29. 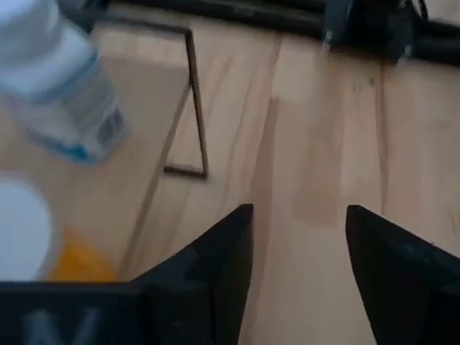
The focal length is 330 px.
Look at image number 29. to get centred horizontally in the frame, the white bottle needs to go right.
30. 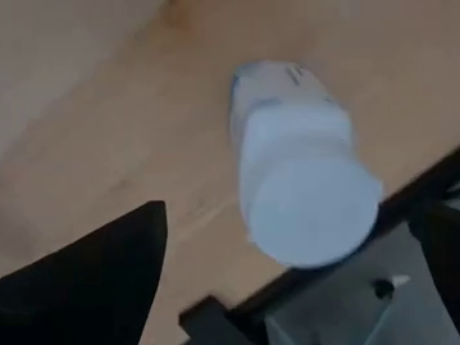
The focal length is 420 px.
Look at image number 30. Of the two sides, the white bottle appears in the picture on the right.
